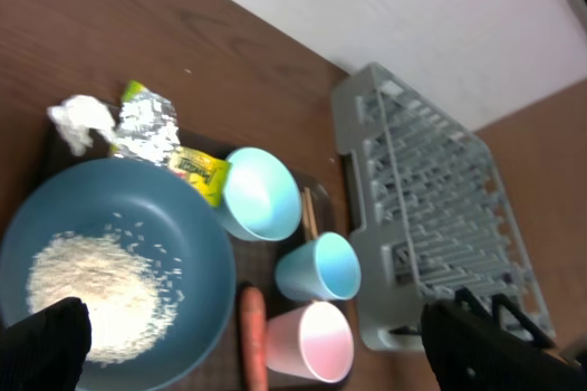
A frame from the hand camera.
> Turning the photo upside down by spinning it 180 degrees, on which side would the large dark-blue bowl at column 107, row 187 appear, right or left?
right
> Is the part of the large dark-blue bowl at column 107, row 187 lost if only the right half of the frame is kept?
yes
